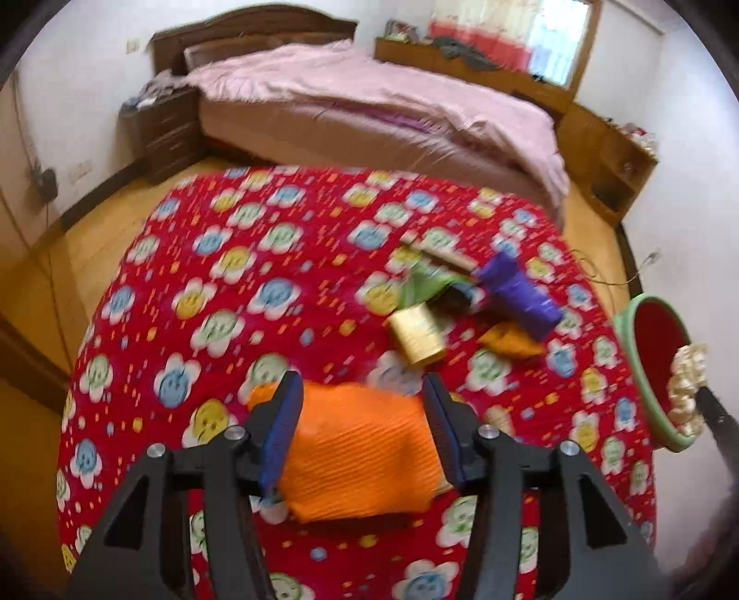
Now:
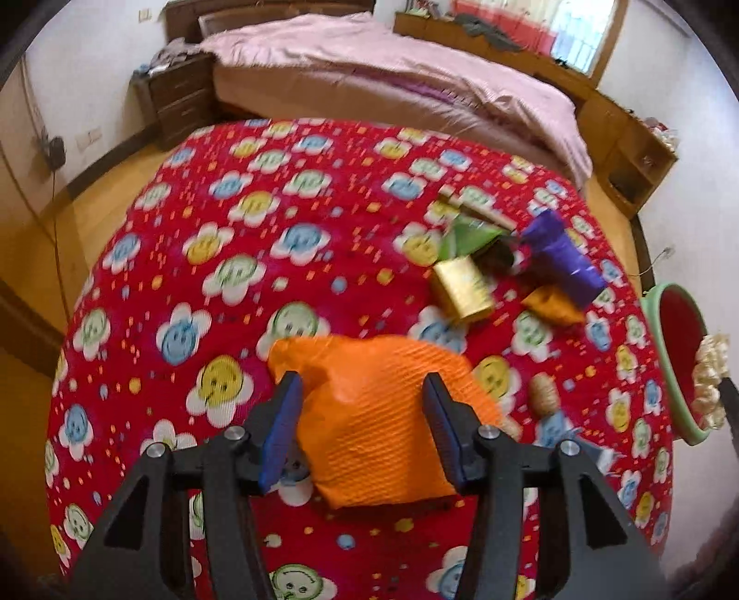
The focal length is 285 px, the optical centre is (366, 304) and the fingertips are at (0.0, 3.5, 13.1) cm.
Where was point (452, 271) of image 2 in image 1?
[408, 319]
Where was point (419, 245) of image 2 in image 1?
[380, 294]
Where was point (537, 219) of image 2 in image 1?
[493, 260]
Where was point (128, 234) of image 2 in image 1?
[122, 287]
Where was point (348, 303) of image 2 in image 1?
[314, 353]
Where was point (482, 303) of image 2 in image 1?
[434, 348]
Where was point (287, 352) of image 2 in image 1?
[263, 397]
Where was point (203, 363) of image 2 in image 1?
[195, 406]
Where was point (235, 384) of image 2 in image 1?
[222, 424]
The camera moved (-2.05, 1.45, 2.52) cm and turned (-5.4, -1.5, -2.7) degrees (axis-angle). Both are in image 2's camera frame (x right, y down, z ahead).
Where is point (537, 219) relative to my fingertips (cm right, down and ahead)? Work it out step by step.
In image 1: (493, 260)
Lens distortion: too large to triangulate
Depth by eye ≈ 17.8 cm
Right of the camera ≈ 12.9 cm
Down from the camera ≈ -6.4 cm
Offset = (right, down, depth) - fingertips = (12.9, -6.4, 17.8) - (0.0, 3.5, 13.1) = (12.9, -9.9, 4.7) cm
Between the fingers? no
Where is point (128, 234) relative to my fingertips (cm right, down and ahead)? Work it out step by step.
In image 1: (122, 287)
Lens distortion: too large to triangulate
Depth by eye ≈ 17.9 cm
Right of the camera ≈ -21.0 cm
Down from the camera ≈ -6.2 cm
Offset = (right, down, depth) - fingertips = (-21.0, -6.2, 17.9) - (0.0, 3.5, 13.1) = (-21.0, -9.7, 4.8) cm
Between the fingers? no
